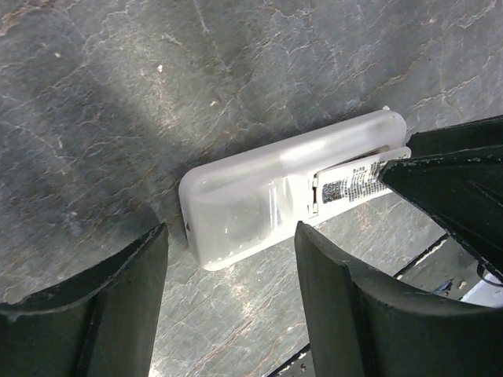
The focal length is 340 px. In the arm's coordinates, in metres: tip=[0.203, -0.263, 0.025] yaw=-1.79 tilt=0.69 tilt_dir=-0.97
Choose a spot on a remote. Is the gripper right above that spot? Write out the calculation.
Remote: pixel (267, 200)
Spot straight below the gripper: (231, 233)
Offset right in the image ≈ 0.017 m
Offset up in the image ≈ 0.013 m
Image right, in the arm's axes = (cos(yaw), sin(yaw)) = (cos(-1.79), sin(-1.79)) = (-0.217, -0.976)
Image up, in the arm's axes = (-sin(yaw), cos(yaw)) = (0.976, -0.217)
Move = offset right × image right + offset up × image up = 0.017 × (-0.217, -0.976) + 0.013 × (0.976, -0.217) = (0.009, -0.019) m
Goal = tip + move = (0.203, -0.263) + (0.009, -0.019) = (0.212, -0.282) m
Length of the move = √(0.009² + (-0.019)²) = 0.021 m
Lined up (within 0.02 m)? 0.021 ≥ 0.02, so no
